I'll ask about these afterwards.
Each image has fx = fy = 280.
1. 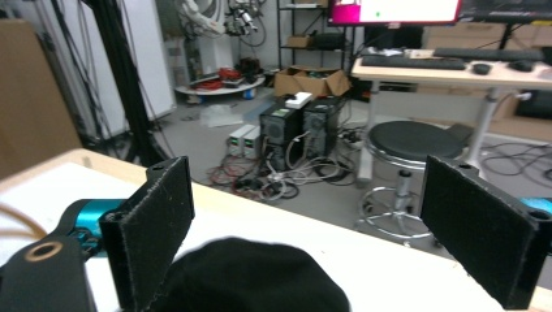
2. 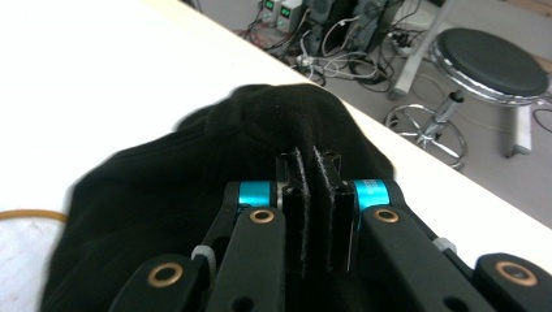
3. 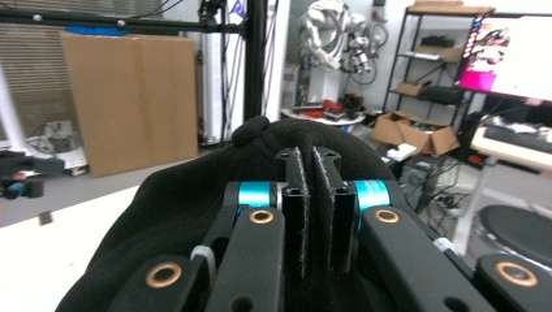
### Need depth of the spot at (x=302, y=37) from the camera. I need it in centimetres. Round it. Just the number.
280

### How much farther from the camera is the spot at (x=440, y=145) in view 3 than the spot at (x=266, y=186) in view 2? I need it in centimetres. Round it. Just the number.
230

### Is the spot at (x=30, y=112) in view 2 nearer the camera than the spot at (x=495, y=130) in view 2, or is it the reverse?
spot at (x=30, y=112) in view 2

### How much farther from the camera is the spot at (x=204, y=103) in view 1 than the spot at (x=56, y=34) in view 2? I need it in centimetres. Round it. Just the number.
256

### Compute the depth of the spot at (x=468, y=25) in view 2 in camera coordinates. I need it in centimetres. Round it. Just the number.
133

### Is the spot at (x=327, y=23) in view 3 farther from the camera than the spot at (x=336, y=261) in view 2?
Yes

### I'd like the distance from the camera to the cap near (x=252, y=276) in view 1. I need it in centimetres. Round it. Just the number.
24

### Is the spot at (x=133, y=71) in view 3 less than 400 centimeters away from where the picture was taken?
Yes

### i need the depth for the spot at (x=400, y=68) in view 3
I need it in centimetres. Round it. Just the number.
317

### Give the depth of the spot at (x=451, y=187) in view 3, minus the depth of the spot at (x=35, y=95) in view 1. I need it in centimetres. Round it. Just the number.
54

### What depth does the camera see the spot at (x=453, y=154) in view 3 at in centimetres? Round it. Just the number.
259

